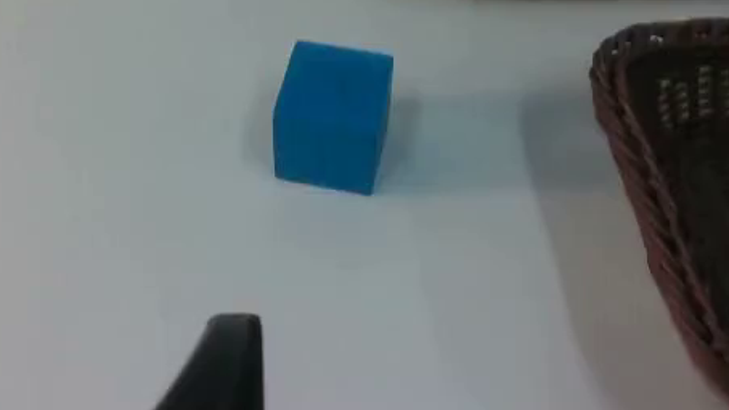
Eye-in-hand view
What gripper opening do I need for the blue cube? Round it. Around 2 in, I'd say.
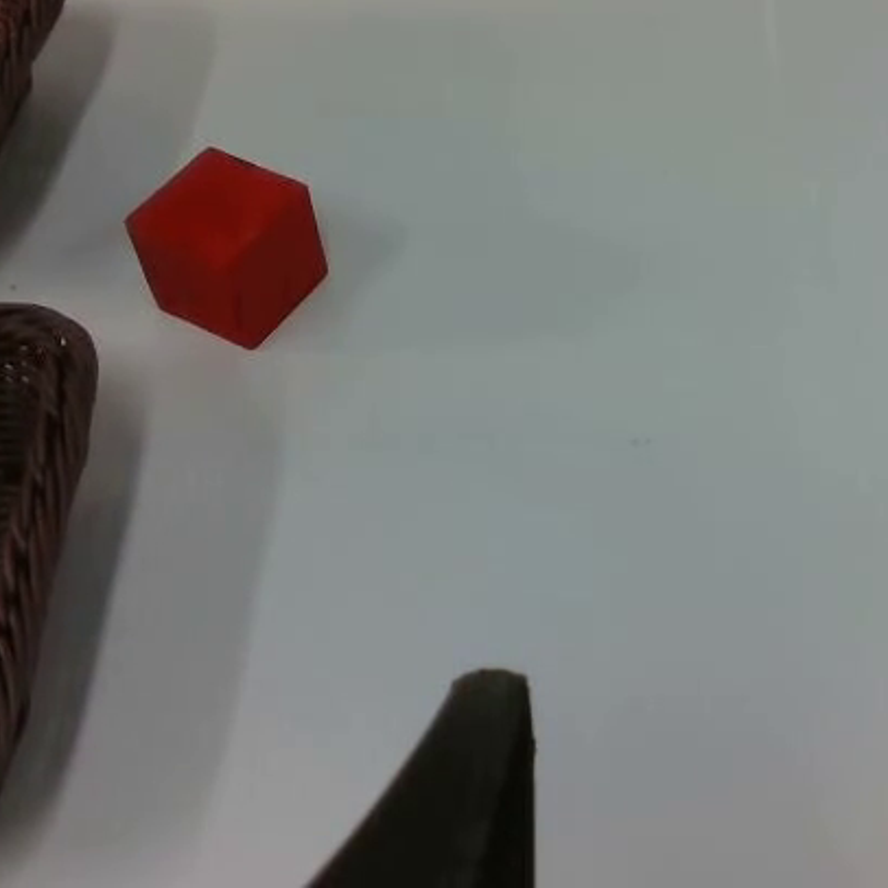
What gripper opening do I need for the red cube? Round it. Around 3 in, I'd say.
